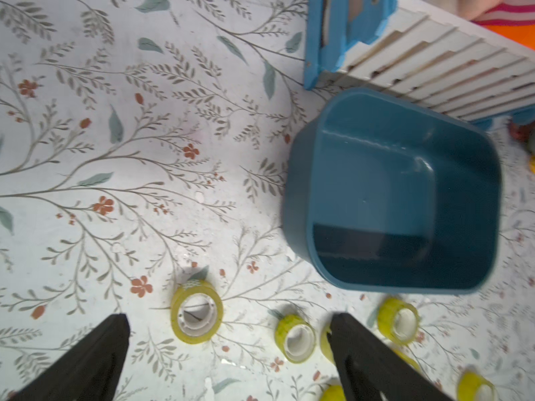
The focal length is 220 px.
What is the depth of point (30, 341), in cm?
18.3
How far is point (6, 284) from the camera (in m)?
0.179
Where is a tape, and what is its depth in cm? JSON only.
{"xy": [196, 304], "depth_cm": 22.1}
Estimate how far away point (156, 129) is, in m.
0.211
